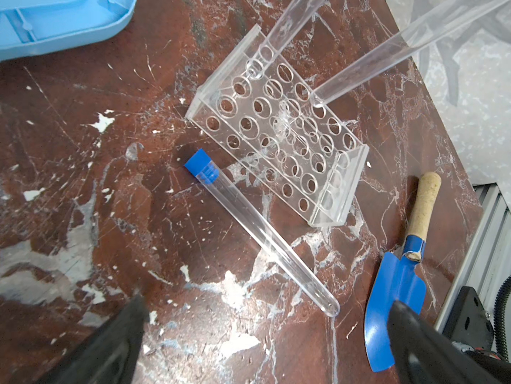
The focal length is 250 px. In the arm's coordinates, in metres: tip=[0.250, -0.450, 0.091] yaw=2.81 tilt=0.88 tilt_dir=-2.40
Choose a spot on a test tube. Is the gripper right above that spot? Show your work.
Test tube: at (200, 166)
Going straight down, the gripper lands at: (199, 290)
Error right in the picture ≈ -0.009 m
Error up in the picture ≈ 0.073 m
Picture right, in the arm's axes = (cos(yaw), sin(yaw)) = (cos(2.81), sin(2.81)) = (-0.946, 0.326)
Picture up, in the arm's axes = (-sin(yaw), cos(yaw)) = (-0.326, -0.946)
Move = error right × picture right + error up × picture up = -0.009 × (-0.946, 0.326) + 0.073 × (-0.326, -0.946) = (-0.015, -0.072) m
New position = tip + move = (0.250, -0.450) + (-0.015, -0.072) = (0.235, -0.522) m
Distance to move = √((-0.015)² + (-0.072)²) = 0.074 m
Lined up (within 0.02 m)? 0.074 ≥ 0.02, so no
